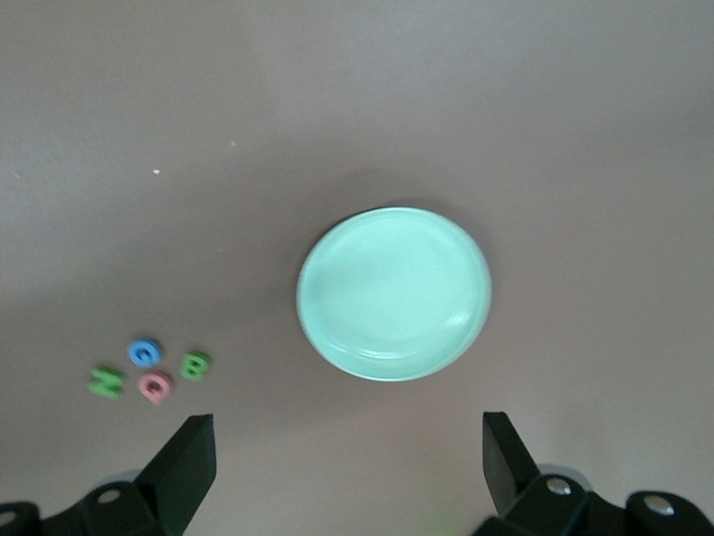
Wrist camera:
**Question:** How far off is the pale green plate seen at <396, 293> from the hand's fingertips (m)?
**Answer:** 0.34

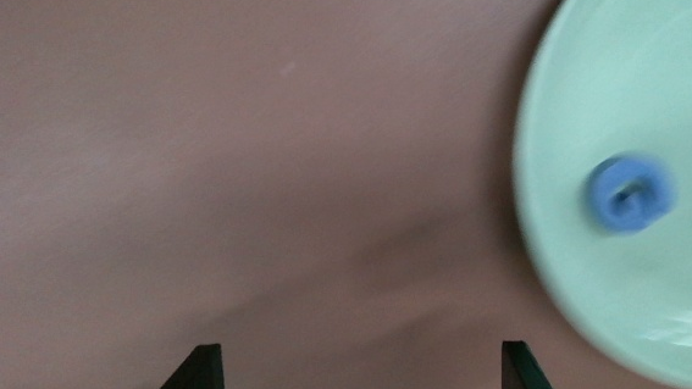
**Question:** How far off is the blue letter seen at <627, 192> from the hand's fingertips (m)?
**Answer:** 0.12

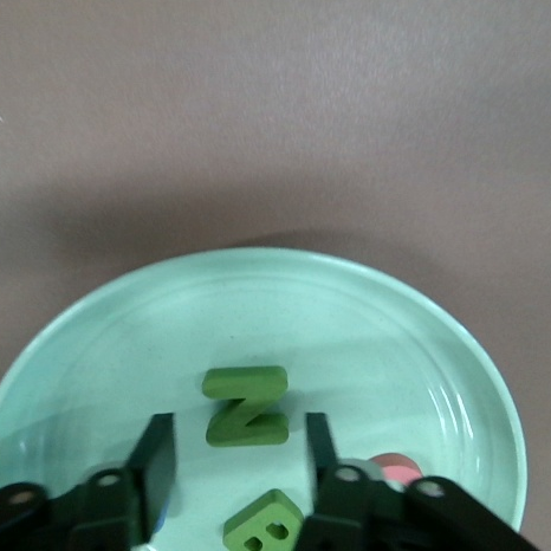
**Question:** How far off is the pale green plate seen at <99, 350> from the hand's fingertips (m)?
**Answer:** 0.06

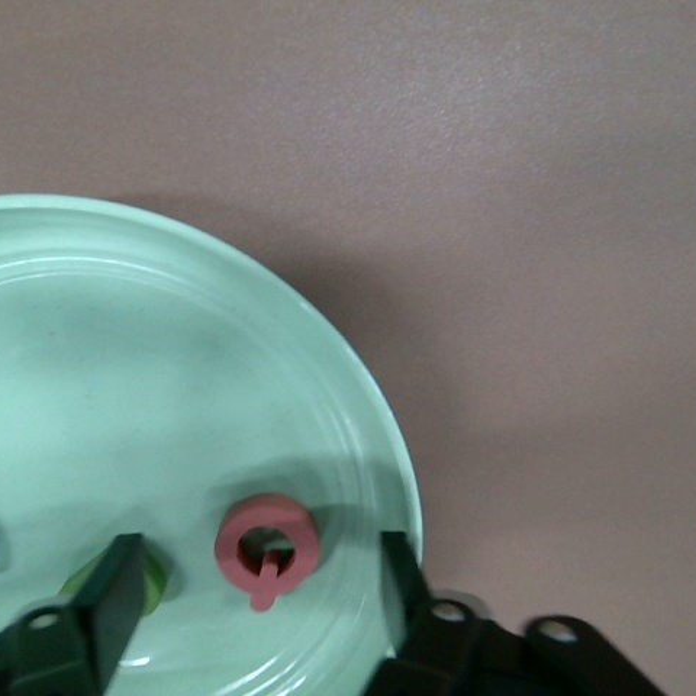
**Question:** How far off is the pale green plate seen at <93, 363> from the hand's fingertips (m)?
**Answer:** 0.07

